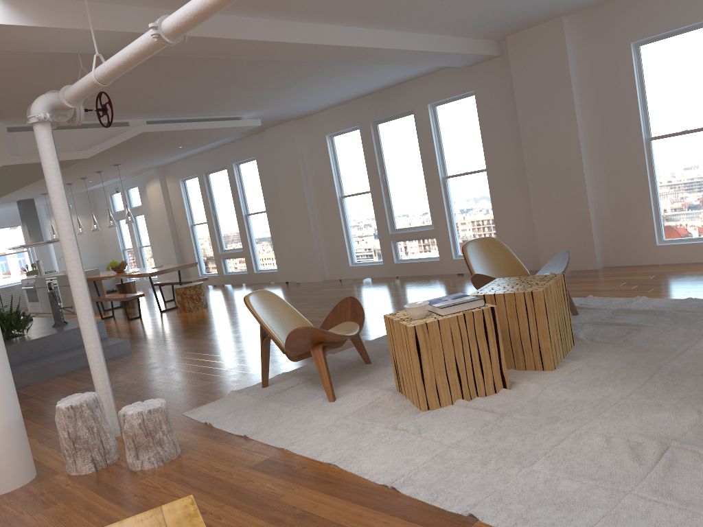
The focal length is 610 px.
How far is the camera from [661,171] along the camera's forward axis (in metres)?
6.39

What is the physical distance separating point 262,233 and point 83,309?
7.57 meters

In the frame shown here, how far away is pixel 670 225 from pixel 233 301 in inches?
250

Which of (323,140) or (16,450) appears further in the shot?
(323,140)

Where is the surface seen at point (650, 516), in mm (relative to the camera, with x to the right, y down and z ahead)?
(1049, 888, 2137)

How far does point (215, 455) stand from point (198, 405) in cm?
109

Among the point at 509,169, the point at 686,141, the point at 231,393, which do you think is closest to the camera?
the point at 231,393

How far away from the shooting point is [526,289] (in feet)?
12.7

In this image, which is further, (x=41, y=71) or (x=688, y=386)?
(x=41, y=71)

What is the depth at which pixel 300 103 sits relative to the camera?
27.8ft

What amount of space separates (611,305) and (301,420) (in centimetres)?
295

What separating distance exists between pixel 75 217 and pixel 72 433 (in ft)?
45.2

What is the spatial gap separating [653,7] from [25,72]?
5.81 meters

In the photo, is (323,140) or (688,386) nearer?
(688,386)

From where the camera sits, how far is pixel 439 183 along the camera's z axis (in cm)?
831

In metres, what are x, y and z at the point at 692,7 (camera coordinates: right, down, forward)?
(3.26, -2.45, 5.83)

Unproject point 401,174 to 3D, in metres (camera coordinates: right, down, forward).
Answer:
(0.72, -1.29, 8.85)

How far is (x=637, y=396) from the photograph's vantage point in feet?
10.4

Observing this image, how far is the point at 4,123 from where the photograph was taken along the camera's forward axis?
6.40 m

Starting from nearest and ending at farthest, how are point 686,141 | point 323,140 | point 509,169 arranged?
point 686,141 < point 509,169 < point 323,140

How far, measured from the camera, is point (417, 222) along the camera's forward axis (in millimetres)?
8827

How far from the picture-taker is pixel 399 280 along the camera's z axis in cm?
880

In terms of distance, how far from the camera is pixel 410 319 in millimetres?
3618
